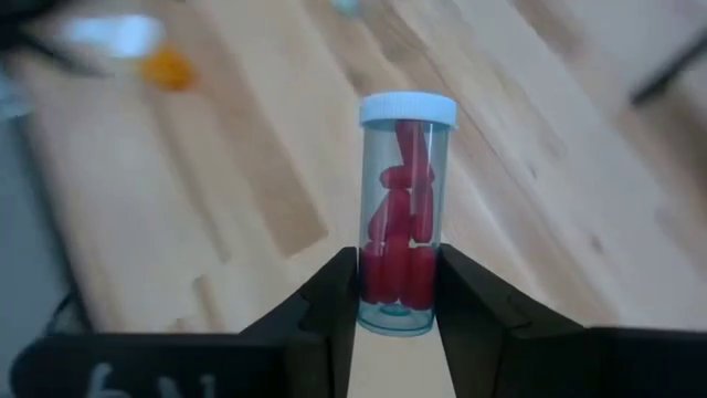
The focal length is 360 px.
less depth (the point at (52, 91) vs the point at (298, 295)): The point at (298, 295)
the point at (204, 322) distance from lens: 32.1 centimetres
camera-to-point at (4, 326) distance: 32.5 centimetres
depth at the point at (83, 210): 36.3 centimetres
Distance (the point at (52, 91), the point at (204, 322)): 32.4 centimetres
